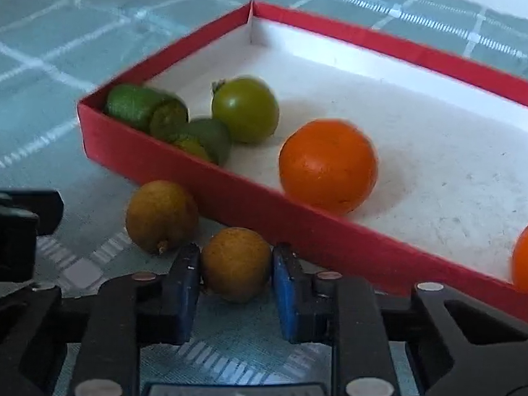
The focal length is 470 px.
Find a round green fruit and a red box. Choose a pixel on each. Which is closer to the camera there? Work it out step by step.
Round green fruit: at (244, 110), depth ~ 23.3 cm
Red box: at (302, 224), depth ~ 17.5 cm
Depths: 17.5 < 23.3
Closer: red box
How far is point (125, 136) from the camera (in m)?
0.203
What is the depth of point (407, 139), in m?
0.265
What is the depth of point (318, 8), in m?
0.463
